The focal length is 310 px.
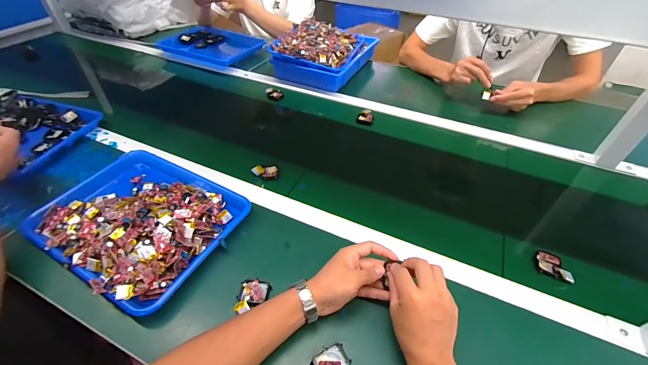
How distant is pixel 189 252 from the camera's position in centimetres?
49.4

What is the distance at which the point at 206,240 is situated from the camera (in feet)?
1.689

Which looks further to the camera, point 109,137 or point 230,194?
point 109,137

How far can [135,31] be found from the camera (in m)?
1.146

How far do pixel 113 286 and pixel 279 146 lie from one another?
1.056 metres

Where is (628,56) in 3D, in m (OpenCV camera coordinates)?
(1.932, -0.799, 1.935)

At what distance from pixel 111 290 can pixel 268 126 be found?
1.081 m

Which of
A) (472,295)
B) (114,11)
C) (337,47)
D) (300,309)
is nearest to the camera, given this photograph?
(300,309)

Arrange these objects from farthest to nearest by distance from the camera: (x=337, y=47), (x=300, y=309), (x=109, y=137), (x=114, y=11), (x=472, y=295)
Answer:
(x=114, y=11), (x=337, y=47), (x=109, y=137), (x=472, y=295), (x=300, y=309)

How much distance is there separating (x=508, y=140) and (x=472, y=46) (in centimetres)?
42.8

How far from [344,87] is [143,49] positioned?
741 millimetres

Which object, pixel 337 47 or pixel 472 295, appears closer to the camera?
pixel 472 295

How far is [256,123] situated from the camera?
132.6 cm

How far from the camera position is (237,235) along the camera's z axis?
1.731ft

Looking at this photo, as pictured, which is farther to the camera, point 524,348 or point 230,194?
point 230,194

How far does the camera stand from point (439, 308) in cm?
36.2

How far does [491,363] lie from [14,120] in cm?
108.7

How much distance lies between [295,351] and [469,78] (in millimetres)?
774

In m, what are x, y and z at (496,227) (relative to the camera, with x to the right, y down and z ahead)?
(0.559, 0.145, 0.987)

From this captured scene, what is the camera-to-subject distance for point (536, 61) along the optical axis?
95.7 cm

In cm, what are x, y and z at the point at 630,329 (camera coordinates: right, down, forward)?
(43.3, 20.8, 43.1)

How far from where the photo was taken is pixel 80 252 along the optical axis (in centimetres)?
46.9

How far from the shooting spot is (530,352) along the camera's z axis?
43.5 centimetres
